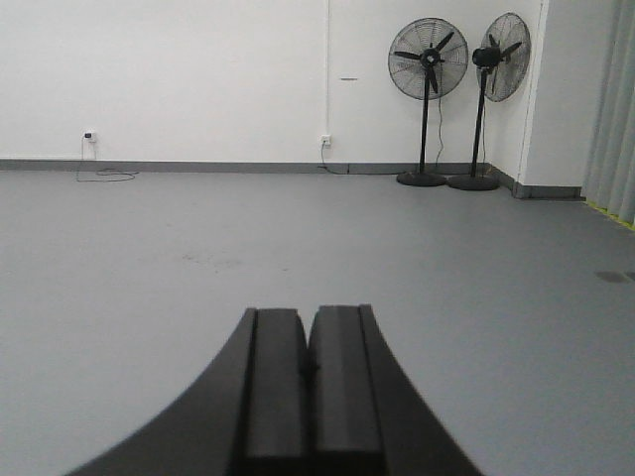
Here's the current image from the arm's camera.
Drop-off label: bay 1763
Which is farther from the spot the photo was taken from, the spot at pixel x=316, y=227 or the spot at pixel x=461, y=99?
spot at pixel x=461, y=99

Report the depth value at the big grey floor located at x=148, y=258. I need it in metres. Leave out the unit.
2.56

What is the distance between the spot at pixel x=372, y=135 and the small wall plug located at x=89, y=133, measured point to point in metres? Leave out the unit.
2.51

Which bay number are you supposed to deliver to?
Bay 1763

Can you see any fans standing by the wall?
Yes, there are fans standing near the back wall on the right.

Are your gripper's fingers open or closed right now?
They look closed, or very nearly so, with only a thin gap between them.

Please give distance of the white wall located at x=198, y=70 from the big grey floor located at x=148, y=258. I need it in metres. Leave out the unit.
2.16

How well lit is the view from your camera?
The view is brightly and fairly evenly lit.

